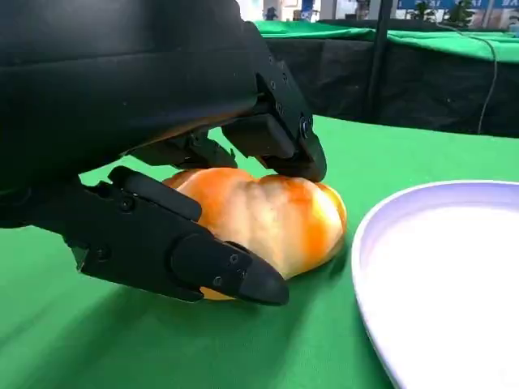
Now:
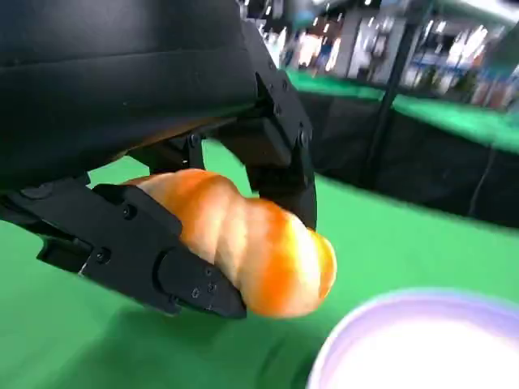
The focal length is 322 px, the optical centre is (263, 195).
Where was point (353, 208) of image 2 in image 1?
[359, 138]
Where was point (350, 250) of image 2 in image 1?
[361, 172]
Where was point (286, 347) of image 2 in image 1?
hidden
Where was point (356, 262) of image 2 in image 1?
[369, 182]
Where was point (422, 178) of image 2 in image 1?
[426, 109]
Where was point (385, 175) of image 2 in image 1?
[388, 112]
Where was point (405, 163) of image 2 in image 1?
[407, 96]
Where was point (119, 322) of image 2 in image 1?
hidden
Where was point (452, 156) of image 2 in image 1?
[454, 80]
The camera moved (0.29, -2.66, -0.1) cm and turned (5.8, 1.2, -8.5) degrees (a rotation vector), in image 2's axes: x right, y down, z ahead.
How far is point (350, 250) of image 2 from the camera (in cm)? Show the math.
Match in image 1: (361, 172)
Lens distortion: small
Without the rotation = (361, 172) rotated by (-5.8, -1.2, 8.5) degrees = (354, 219)
Shift in y = 219 - 250 = -31 px
Pixels from centre = 219 - 195 = 24 px
Depth = (focal length * move down - pixels from centre * move ahead) / shift = (322 * (-2.66) - 24 * (-0.1)) / (-31) = (-856.52 - (-2.4)) / (-31) = -854.12 / (-31) = 27.6 cm
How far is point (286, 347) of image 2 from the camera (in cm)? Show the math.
Match in image 1: hidden, so can't triangulate
Depth: about 16.6 cm
